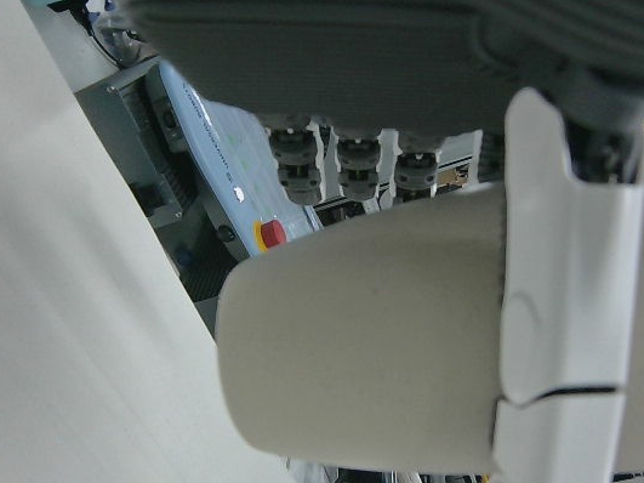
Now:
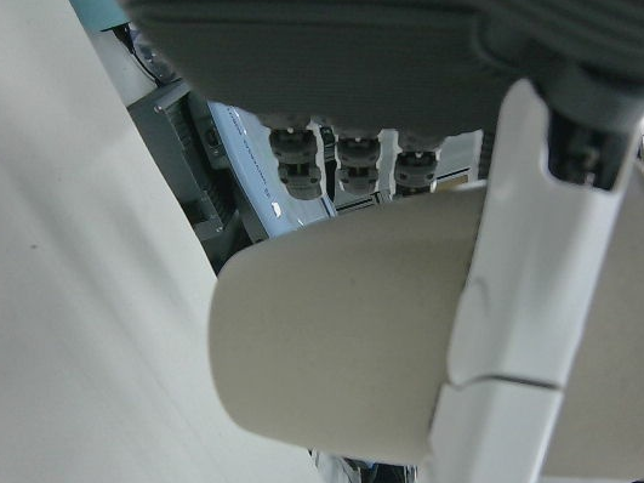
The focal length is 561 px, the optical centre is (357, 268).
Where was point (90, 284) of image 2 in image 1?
[17, 262]
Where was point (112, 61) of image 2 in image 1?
[67, 42]
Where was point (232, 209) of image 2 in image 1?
[193, 194]
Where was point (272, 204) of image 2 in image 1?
[234, 189]
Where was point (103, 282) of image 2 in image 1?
[33, 260]
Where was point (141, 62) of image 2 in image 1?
[101, 45]
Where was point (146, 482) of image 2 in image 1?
[78, 468]
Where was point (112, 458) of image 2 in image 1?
[37, 441]
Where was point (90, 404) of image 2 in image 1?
[13, 385]
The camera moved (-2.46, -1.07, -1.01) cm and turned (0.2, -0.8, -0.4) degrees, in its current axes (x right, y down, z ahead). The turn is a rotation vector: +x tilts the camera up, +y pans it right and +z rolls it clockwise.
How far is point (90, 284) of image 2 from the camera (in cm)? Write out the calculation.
Match in image 1: (17, 262)
Lens distortion: small
With the camera's turn undone = (17, 262) rotated by (-0.2, 0.8, 0.4) degrees = (28, 262)
Shift in x = 28 − 90 = -62 px
Pixels from centre = 28 − 357 = -329 px
Depth = (focal length × move right − pixels from centre × move ahead) / shift = (561 × (-2.46) − (-329) × (-1.01)) / (-62) = (-1380.06 − 332.29) / (-62) = -1712.35 / (-62) = 27.6 cm
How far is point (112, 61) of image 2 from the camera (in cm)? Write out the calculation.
Match in image 1: (67, 42)
Lens distortion: small
With the camera's turn undone = (67, 42) rotated by (-0.2, 0.8, 0.4) degrees = (79, 44)
Shift in x = 79 − 112 = -33 px
Pixels from centre = 79 − 357 = -278 px
Depth = (focal length × move right − pixels from centre × move ahead) / shift = (561 × (-2.46) − (-278) × (-1.01)) / (-33) = (-1380.06 − 280.78) / (-33) = -1660.84 / (-33) = 50.3 cm
